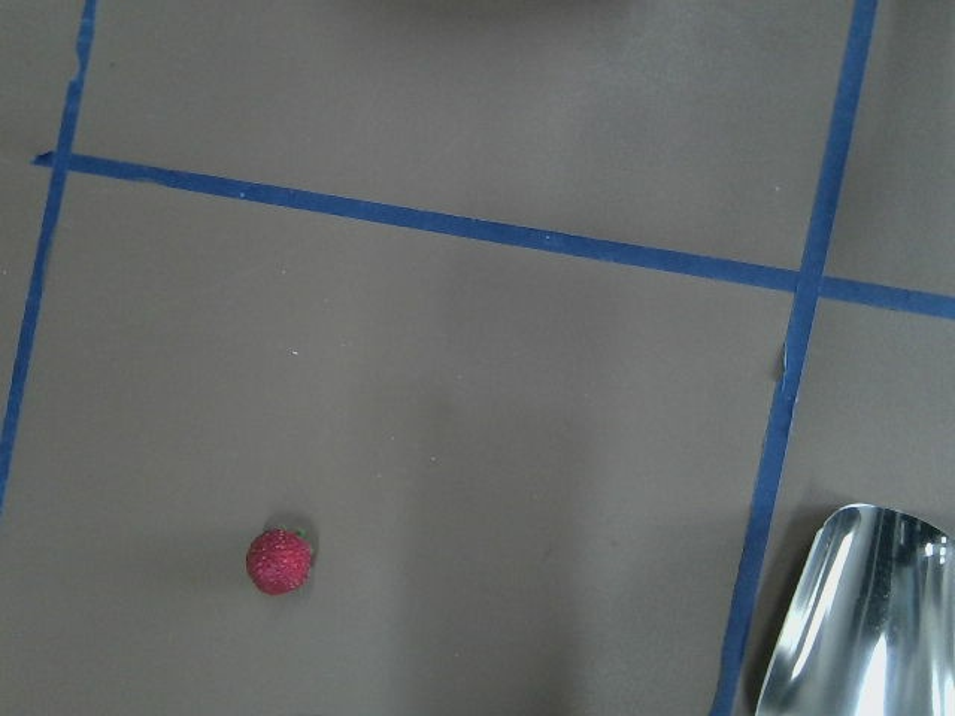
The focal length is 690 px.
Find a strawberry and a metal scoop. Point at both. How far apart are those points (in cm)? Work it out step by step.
Strawberry: at (279, 555), depth ~ 34.1 cm
Metal scoop: at (867, 640), depth ~ 30.7 cm
Difference in the image plane ~ 27.4 cm
Depth difference = 34.1 - 30.7 = 3.4 cm
Distance = sqrt(difference in the image plane**2 + depth difference**2) = sqrt(27.4**2 + 3.4**2) = 27.6 cm
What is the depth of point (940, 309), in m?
0.315
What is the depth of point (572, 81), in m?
0.345
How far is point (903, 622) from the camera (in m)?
0.305
